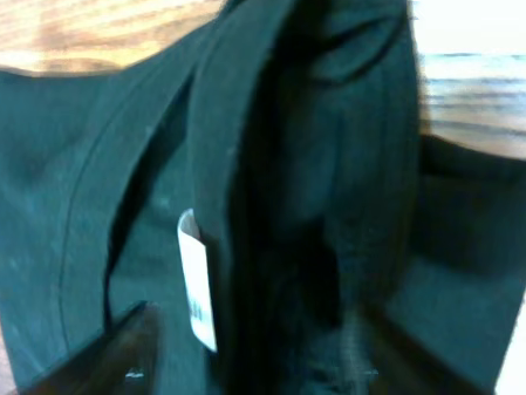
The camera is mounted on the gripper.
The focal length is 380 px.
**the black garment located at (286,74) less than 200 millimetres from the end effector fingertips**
Yes

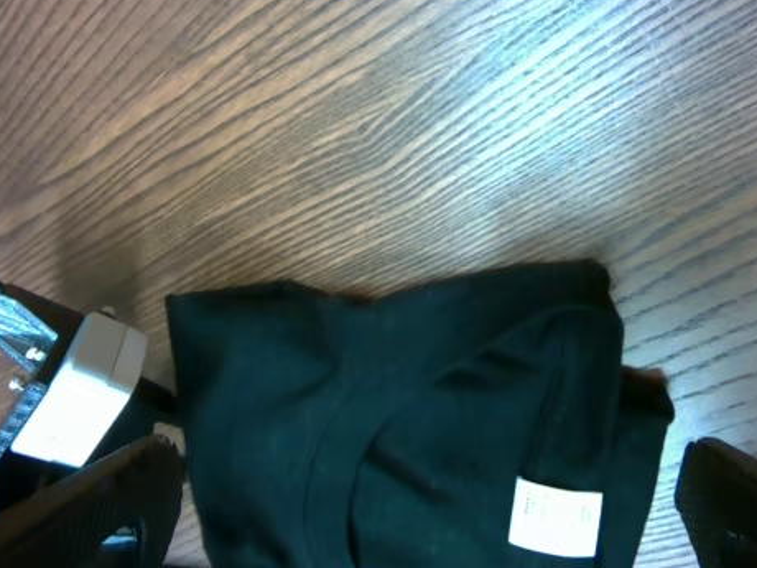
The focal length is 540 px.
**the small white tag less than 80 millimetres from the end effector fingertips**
No

